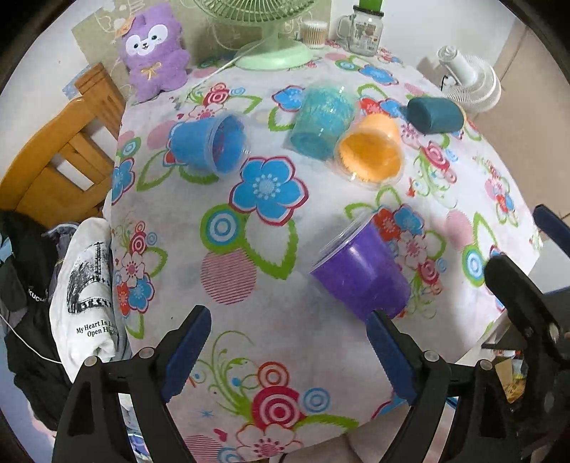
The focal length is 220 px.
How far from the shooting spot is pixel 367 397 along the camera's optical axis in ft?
0.559

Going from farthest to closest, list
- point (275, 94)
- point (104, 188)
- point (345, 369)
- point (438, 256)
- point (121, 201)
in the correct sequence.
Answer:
1. point (104, 188)
2. point (275, 94)
3. point (121, 201)
4. point (438, 256)
5. point (345, 369)

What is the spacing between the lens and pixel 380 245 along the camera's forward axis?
159 millimetres

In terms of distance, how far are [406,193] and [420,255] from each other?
0.078m

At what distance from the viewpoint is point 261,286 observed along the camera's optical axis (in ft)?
0.678

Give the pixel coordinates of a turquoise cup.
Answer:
[322,119]

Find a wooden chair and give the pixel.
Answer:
(61,160)

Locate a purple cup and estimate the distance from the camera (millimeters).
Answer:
[360,271], 151 millimeters

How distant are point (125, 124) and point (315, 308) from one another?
47.4 cm

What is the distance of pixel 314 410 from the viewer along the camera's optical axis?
6.64 inches

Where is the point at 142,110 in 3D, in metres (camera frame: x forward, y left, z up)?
(0.304, 0.292, 0.278)

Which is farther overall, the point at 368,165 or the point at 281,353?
the point at 368,165

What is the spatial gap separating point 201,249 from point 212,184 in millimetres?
81

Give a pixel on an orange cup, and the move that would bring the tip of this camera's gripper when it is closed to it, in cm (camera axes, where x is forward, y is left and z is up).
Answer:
[372, 150], offset (7.7, -9.3, 14.1)

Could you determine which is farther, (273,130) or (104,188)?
(104,188)

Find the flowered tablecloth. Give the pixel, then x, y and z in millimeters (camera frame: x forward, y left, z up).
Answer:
[285,342], at (191, 1, -88)

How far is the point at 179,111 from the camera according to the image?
0.952 feet

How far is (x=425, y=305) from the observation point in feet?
0.642

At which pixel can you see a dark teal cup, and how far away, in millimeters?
(435, 114), 226 millimeters

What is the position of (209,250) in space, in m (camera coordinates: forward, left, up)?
(0.218, 0.080, -0.003)

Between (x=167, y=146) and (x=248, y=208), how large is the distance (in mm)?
180

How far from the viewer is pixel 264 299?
20.3 cm

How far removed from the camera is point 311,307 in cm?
20.0
